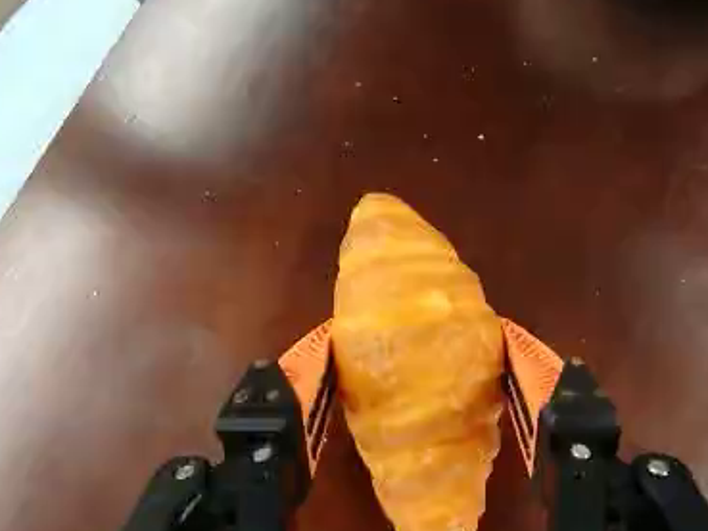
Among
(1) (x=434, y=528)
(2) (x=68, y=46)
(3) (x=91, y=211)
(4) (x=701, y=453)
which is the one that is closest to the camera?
(1) (x=434, y=528)

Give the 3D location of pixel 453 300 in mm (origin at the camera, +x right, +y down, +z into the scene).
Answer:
(36, 13, 163)

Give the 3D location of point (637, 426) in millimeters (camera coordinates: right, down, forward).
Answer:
(120, 69, 179)

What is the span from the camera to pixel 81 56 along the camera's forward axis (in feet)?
3.92

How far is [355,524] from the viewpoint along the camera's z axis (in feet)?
0.60

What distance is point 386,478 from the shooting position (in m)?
0.16

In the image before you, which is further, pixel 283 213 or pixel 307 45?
pixel 307 45

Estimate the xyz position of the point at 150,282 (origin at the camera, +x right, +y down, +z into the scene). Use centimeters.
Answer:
(-9.1, 0.8, 22.3)

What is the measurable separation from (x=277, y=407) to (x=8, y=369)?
0.506ft

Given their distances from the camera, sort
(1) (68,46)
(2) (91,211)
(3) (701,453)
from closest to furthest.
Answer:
(3) (701,453) → (2) (91,211) → (1) (68,46)

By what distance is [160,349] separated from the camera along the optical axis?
0.21 metres

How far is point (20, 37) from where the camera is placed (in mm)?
1233

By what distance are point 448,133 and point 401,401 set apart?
0.14m

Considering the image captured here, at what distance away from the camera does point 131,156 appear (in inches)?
9.66

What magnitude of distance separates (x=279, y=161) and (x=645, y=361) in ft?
0.64

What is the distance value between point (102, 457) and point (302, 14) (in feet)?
0.78

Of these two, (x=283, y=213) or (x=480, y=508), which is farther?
(x=283, y=213)

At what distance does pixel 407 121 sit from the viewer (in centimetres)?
23.6

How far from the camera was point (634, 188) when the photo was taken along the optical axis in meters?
0.21

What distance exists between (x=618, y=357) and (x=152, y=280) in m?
0.21

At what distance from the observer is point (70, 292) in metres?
0.23

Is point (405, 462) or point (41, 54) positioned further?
point (41, 54)

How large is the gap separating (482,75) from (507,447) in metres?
0.19
